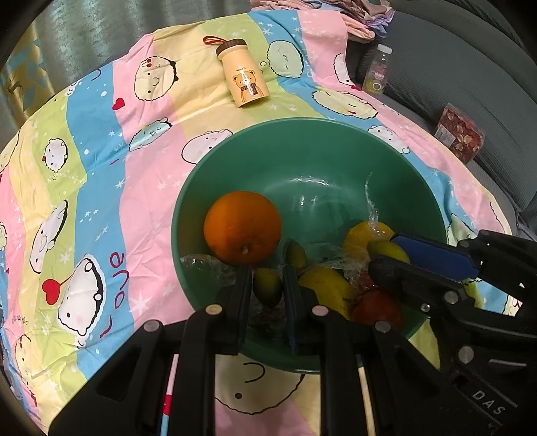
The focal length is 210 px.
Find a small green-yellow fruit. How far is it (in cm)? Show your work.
Position in the image: (267, 288)
Opposite edges: (267, 267), (267, 307)
Apparent span = 307 − 267 = 40 px
Physical span ≈ 2.3 cm
Distance = focal length × physical span ÷ apparent span = 210 × 2.3 ÷ 40 = 12.1 cm
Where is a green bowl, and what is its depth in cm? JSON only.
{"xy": [302, 151], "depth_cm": 20.6}
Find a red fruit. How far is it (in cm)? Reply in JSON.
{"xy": [378, 309], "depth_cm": 10.0}
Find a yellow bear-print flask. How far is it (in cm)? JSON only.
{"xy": [243, 75], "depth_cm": 30.8}
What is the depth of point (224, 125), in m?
0.32
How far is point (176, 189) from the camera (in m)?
0.25
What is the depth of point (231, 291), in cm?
9.7
